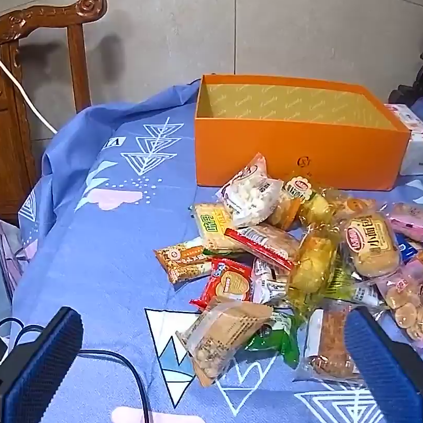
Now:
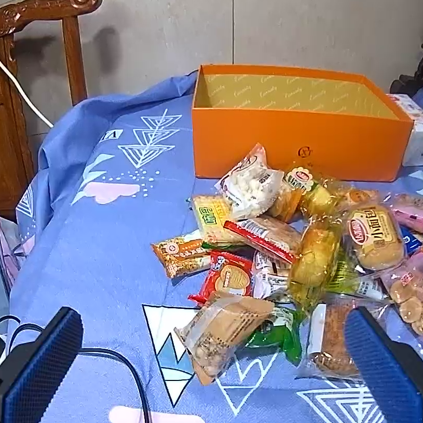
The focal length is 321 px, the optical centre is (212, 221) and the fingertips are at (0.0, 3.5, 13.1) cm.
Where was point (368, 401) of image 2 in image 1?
[363, 403]
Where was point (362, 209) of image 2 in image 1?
[358, 218]
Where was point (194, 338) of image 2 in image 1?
[195, 341]
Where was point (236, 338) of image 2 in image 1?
[236, 341]
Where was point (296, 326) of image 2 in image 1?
[294, 330]
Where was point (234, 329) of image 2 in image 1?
[234, 333]
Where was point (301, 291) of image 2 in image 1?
[299, 297]
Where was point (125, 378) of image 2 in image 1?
[126, 379]
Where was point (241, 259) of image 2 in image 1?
[241, 265]
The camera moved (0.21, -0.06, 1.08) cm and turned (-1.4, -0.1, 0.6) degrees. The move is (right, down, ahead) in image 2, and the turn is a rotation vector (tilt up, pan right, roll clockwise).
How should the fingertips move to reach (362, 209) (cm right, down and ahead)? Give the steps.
In image 1: (358, 218)
Lens distortion: too large to triangulate
Estimated depth ≈ 31.3 cm
Right of the camera ≈ 15.8 cm
Down from the camera ≈ -1.2 cm
Offset = (right, down, depth) - fingertips = (15.8, -1.2, 31.3) - (0.0, 3.5, 13.1) = (15.8, -4.7, 18.2) cm
Between the fingers? no
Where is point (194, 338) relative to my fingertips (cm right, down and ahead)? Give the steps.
In image 1: (195, 341)
Lens distortion: small
With the camera's turn undone = (195, 341) rotated by (1.4, 0.1, -0.6) degrees = (197, 332)
Parallax in y = 332 - 338 = -6 px, too small to triangulate
Estimated depth ≈ 27.1 cm
Right of the camera ≈ -1.6 cm
Down from the camera ≈ 10.3 cm
Offset = (right, down, depth) - fingertips = (-1.6, 10.3, 27.1) - (0.0, 3.5, 13.1) = (-1.6, 6.8, 14.0) cm
Between the fingers? no
